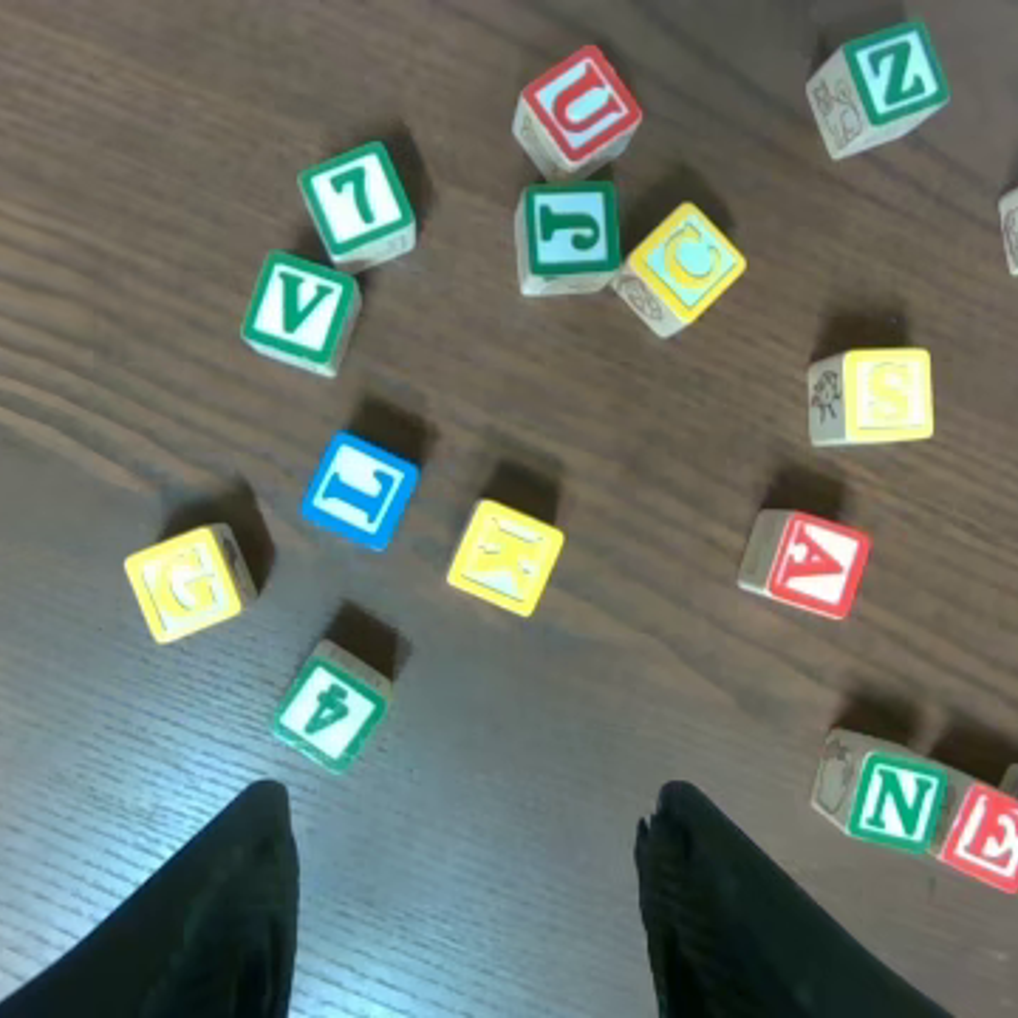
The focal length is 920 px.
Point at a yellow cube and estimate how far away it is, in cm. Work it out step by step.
Position in the image: (501, 566)
Edges: (462, 539), (547, 576)
Span in the image = sqrt((547 - 462)^2 + (576 - 539)^2) = 93 px
Actual span: about 3.0 cm
Depth = focal length * actual span / span in the image = 920 * 3.0 / 93 = 29.7 cm
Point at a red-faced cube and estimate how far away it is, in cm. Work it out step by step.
Position in the image: (578, 117)
Edges: (526, 152), (624, 85)
Span in the image = sqrt((624 - 526)^2 + (152 - 85)^2) = 119 px
Actual span: about 3.8 cm
Depth = focal length * actual span / span in the image = 920 * 3.8 / 119 = 29.4 cm
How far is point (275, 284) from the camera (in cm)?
29.5
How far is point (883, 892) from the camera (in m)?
0.338
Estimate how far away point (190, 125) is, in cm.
32.3
